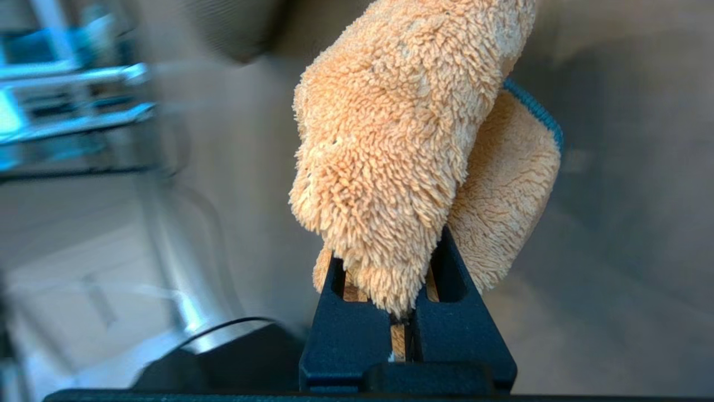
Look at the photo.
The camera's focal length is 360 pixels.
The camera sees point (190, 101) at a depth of 73 cm.
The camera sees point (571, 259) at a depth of 20 cm.
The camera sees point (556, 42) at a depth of 17 cm.
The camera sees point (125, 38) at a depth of 107 cm.
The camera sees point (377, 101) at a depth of 9 cm.
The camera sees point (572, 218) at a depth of 19 cm.
